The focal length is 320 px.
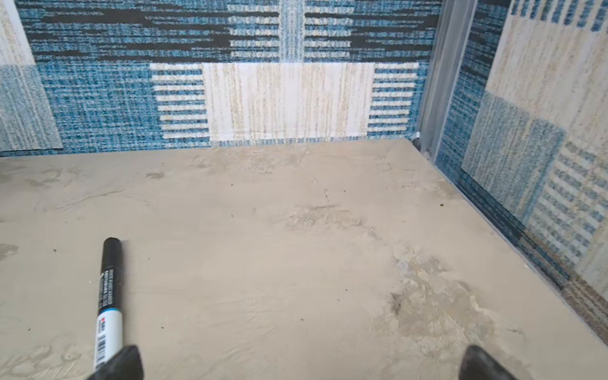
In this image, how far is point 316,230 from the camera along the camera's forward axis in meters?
0.349

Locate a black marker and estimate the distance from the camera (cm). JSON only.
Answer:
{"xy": [109, 300], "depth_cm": 24.4}

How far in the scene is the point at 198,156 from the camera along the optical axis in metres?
0.467

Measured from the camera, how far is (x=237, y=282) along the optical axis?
287 mm

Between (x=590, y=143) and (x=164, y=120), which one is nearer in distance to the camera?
(x=590, y=143)

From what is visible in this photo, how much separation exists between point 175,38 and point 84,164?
201mm

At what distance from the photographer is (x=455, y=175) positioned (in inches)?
18.54

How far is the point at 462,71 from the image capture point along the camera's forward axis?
1.448 ft

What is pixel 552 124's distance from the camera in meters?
0.317

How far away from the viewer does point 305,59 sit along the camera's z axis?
1.558 feet

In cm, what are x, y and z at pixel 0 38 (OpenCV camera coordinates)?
(-38.7, -18.0, 40.6)

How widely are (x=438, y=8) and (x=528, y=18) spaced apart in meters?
0.153

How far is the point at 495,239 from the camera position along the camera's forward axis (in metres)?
0.355

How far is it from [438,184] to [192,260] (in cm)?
32.9

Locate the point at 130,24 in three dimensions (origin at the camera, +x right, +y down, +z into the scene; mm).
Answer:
(-229, -204, 423)

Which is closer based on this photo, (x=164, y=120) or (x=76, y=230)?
(x=76, y=230)

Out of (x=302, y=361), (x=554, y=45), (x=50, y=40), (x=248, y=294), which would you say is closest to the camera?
(x=302, y=361)

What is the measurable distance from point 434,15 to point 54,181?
0.550 metres
